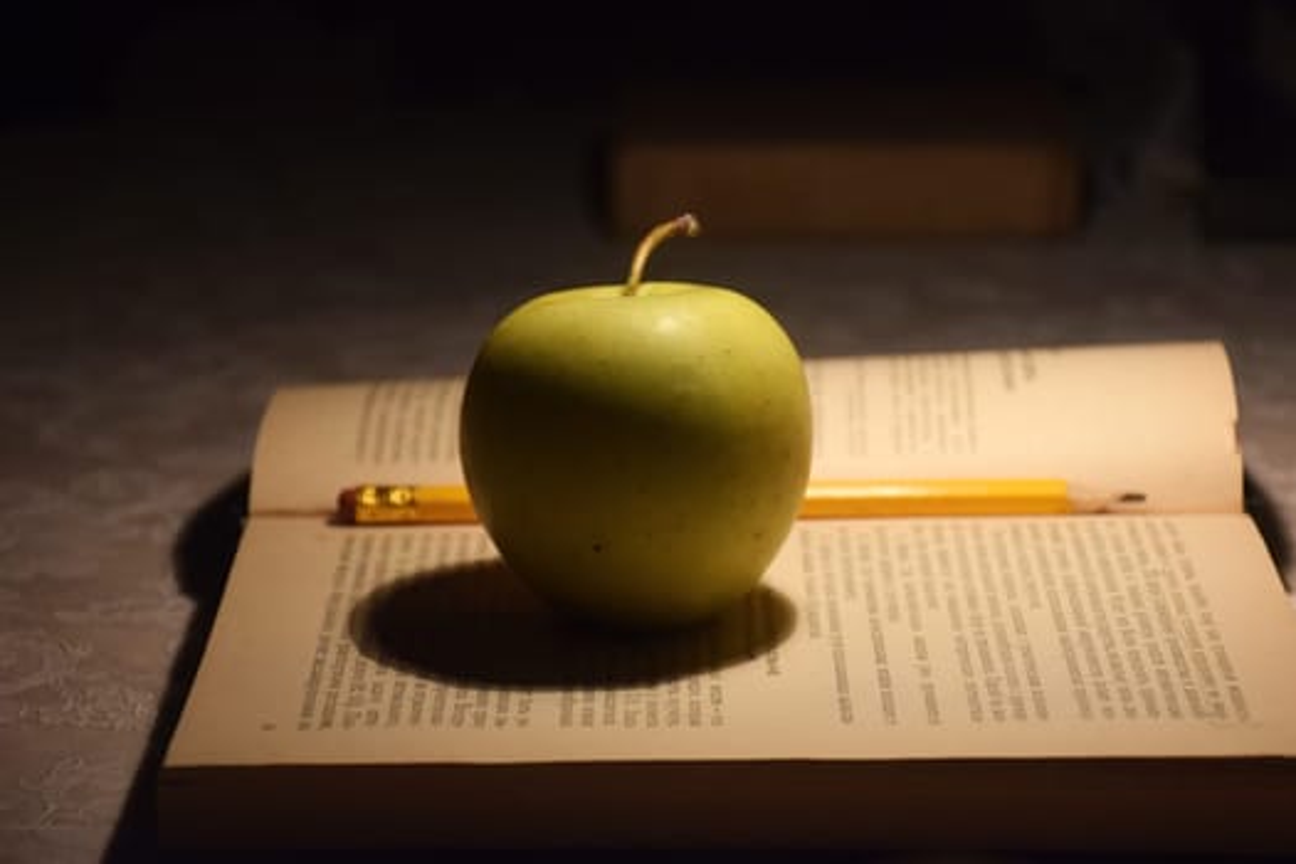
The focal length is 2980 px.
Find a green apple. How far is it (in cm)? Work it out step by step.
Pixel: (638, 448)
Endpoints: (623, 625), (662, 225)
Apparent size = √((662 − 623)² + (625 − 225)²) = 402 px
Physical size ≈ 8.3 cm
Depth = focal length × physical size / apparent size = 2980 × 8.3 / 402 = 61.5 cm
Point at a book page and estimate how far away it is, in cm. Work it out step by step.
Pixel: (852, 425)
Endpoints: (260, 440), (1230, 418)
Apparent size = √((1230 − 260)² + (440 − 418)²) = 970 px
Physical size ≈ 23.4 cm
Depth = focal length × physical size / apparent size = 2980 × 23.4 / 970 = 71.9 cm
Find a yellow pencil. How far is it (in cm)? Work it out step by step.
Pixel: (813, 502)
Endpoints: (339, 502), (1139, 494)
Apparent size = √((1139 − 339)² + (502 − 494)²) = 800 px
Physical size ≈ 18.5 cm
Depth = focal length × physical size / apparent size = 2980 × 18.5 / 800 = 68.9 cm
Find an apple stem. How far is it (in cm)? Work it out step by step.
Pixel: (655, 243)
Endpoints: (625, 294), (689, 213)
Apparent size = √((689 − 625)² + (294 − 213)²) = 103 px
Physical size ≈ 2.2 cm
Depth = focal length × physical size / apparent size = 2980 × 2.2 / 103 = 63.7 cm
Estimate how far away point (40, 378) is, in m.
0.862
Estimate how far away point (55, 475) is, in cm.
77.1
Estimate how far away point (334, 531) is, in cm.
68.6
